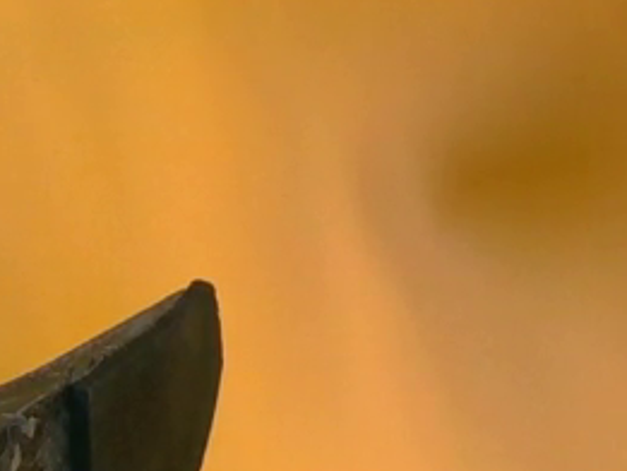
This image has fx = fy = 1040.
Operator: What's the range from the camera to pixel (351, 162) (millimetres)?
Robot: 185 mm.
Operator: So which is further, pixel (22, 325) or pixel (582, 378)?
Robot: Pixel (22, 325).
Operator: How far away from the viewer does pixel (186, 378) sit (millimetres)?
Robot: 139 mm.
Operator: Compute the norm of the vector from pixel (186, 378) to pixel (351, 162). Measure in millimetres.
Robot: 59 mm.
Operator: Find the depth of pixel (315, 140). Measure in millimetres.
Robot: 189 mm.
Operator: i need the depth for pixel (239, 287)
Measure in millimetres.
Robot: 213 mm.
